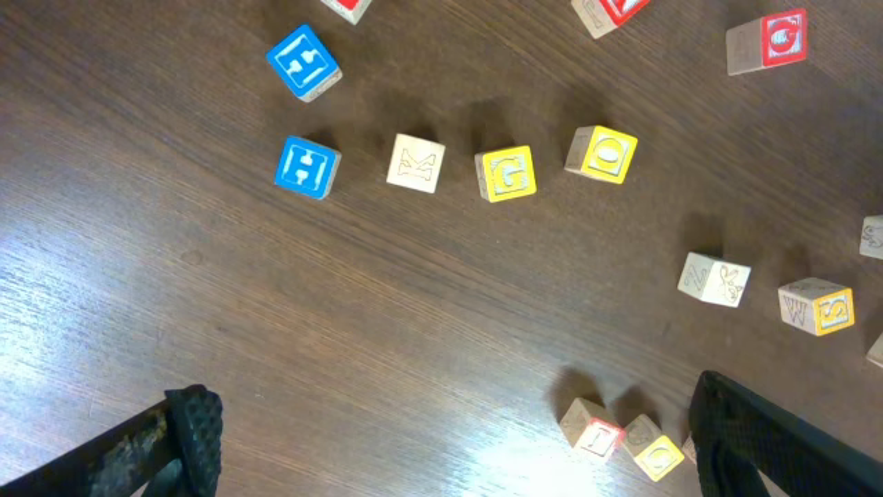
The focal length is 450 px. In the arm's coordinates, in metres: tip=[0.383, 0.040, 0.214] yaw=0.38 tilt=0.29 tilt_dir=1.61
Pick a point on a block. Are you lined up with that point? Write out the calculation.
Block: pixel (301, 61)
Where the gripper would land: (408, 239)
Gap right in the picture: about -0.062 m
Gap up in the picture: about 0.109 m
Picture right, in the arm's axes = (cos(yaw), sin(yaw)) = (cos(0.38), sin(0.38)) = (0.929, 0.371)
Picture up, in the arm's axes = (-sin(yaw), cos(yaw)) = (-0.371, 0.929)
Move = gap right * picture right + gap up * picture up = -0.062 * (0.929, 0.371) + 0.109 * (-0.371, 0.929) = (-0.098, 0.078) m
Target = tip + move = (0.383, 0.040) + (-0.098, 0.078) = (0.285, 0.118) m
Length of the move = sqrt((-0.098)^2 + 0.078^2) = 0.125 m
Lined up (within 0.02 m)? 0.125 >= 0.02, so no
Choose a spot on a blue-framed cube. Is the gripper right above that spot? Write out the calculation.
Blue-framed cube: pixel (308, 163)
Where the gripper would land: (408, 239)
Gap right in the picture: about -0.060 m
Gap up in the picture: about 0.051 m
Picture right, in the arm's axes = (cos(yaw), sin(yaw)) = (cos(0.38), sin(0.38)) = (0.929, 0.371)
Picture up, in the arm's axes = (-sin(yaw), cos(yaw)) = (-0.371, 0.929)
Move = gap right * picture right + gap up * picture up = -0.060 * (0.929, 0.371) + 0.051 * (-0.371, 0.929) = (-0.075, 0.025) m
Target = tip + move = (0.383, 0.040) + (-0.075, 0.025) = (0.308, 0.065) m
Length of the move = sqrt((-0.075)^2 + 0.025^2) = 0.079 m
Lined up (within 0.02 m)? 0.079 >= 0.02, so no
